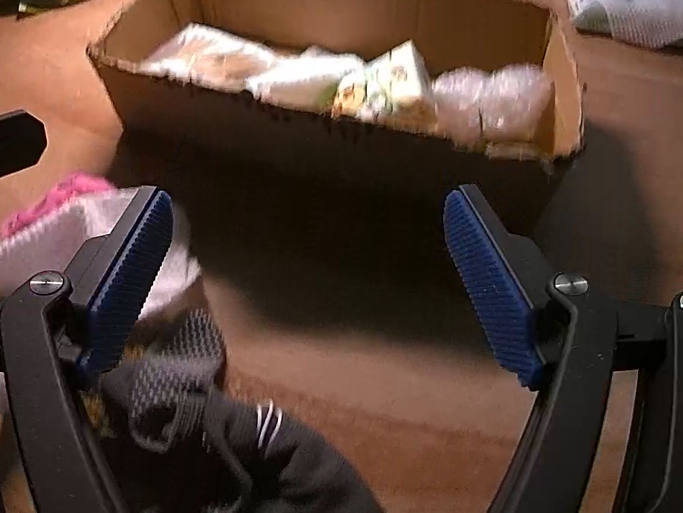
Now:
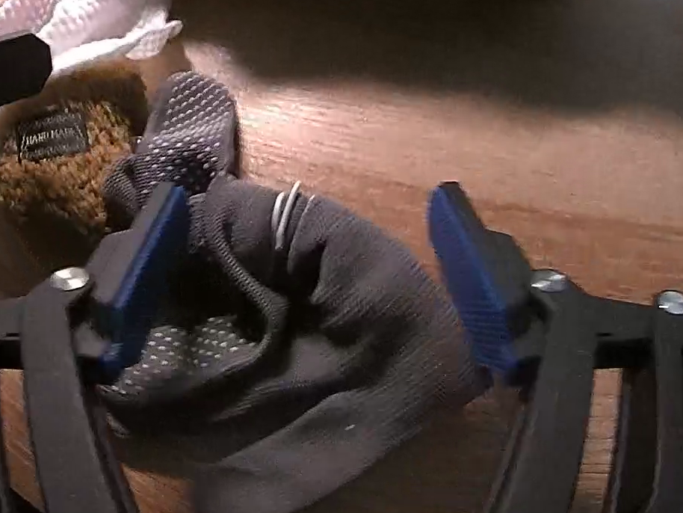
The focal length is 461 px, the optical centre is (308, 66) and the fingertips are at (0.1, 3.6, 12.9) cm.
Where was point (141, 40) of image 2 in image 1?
[169, 288]
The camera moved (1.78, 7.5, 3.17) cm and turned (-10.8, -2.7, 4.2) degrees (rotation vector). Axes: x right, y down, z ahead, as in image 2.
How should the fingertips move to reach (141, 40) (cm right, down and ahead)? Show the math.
Match in image 1: (169, 288)
Lens distortion: too large to triangulate
Estimated depth ≈ 16.5 cm
Right of the camera ≈ -6.3 cm
Down from the camera ≈ -1.0 cm
From the fingertips = (right, down, depth) - fingertips = (-6.3, -1.0, 16.5) - (0.1, 3.6, 12.9) = (-6.4, -4.6, 3.6) cm
Would closing now pinch that exact spot? no
